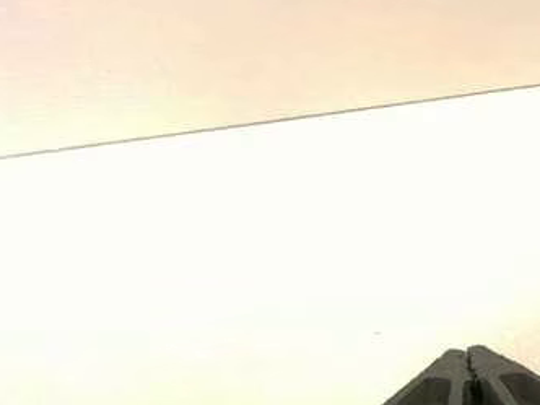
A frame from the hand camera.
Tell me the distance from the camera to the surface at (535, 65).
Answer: 24.3 in
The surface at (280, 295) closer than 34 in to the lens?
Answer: yes
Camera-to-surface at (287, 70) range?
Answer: 24.3 in
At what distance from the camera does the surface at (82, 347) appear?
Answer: 20.7 in
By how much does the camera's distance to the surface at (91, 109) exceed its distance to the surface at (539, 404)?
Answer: 21.4 in
